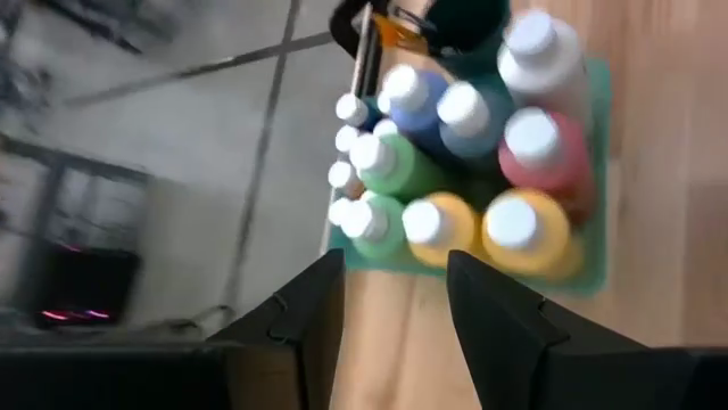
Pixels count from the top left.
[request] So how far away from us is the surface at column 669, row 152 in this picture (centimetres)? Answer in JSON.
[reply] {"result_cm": 30.0}
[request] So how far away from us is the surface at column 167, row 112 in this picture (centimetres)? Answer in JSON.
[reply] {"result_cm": 266.0}
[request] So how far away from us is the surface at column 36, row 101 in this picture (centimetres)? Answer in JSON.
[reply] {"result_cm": 325.0}
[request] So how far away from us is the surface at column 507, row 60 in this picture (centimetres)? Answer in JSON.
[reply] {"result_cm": 23.9}
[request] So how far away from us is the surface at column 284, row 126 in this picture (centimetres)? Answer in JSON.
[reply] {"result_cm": 189.1}
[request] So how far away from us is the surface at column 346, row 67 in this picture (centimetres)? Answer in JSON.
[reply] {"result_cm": 173.8}
